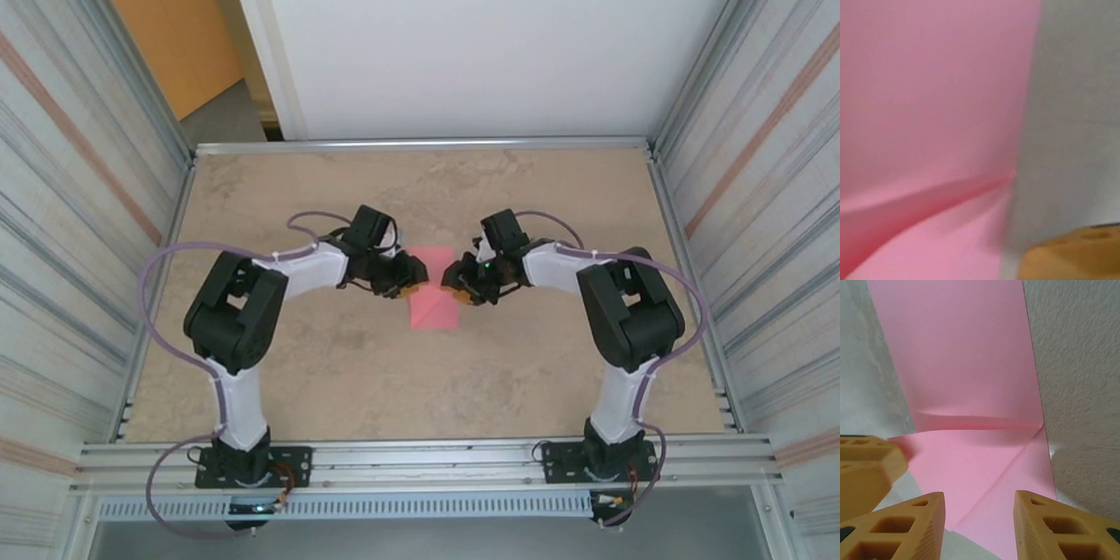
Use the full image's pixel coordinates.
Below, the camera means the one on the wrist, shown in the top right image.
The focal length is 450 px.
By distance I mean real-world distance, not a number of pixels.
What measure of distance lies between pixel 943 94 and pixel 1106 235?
0.082 m

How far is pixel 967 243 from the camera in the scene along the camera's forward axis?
14.9cm

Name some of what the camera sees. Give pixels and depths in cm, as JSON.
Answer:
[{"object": "paper", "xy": [879, 100], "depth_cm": 10.7}]

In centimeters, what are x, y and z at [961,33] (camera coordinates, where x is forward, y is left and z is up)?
(12.3, 0.5, 2.8)

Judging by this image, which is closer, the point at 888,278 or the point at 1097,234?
the point at 888,278

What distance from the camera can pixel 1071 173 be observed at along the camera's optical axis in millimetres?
192

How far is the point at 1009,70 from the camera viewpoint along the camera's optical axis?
0.469ft

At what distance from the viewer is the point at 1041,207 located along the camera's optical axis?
0.180 metres

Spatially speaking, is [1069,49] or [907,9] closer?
[907,9]

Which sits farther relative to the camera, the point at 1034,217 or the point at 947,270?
the point at 1034,217

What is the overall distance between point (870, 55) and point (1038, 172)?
89 millimetres

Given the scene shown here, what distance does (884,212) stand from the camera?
0.117 metres

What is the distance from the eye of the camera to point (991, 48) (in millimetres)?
134

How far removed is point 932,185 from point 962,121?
0.067 ft

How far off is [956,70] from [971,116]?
16 millimetres

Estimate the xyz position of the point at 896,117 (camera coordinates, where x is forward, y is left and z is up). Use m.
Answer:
(0.113, 0.021, 0.005)

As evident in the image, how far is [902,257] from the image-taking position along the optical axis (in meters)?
0.126

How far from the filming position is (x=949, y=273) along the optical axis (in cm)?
14.6
